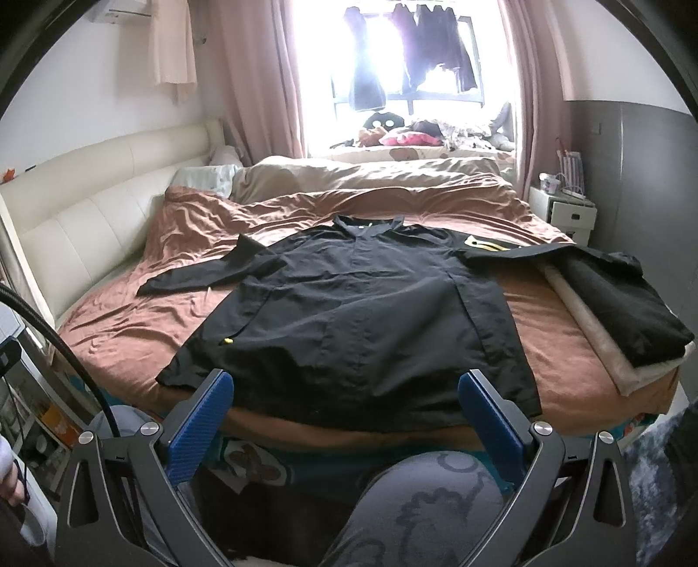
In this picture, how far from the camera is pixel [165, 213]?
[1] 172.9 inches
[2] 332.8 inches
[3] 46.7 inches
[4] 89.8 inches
[3]
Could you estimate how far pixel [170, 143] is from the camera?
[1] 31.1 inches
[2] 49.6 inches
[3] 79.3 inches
[2]
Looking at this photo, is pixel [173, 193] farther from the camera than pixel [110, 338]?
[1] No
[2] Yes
[2]
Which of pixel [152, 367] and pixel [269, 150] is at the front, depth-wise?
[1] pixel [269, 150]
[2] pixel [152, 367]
[2]
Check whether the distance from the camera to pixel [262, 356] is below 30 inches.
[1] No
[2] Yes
[2]
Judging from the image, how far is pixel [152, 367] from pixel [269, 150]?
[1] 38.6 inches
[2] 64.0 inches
[2]
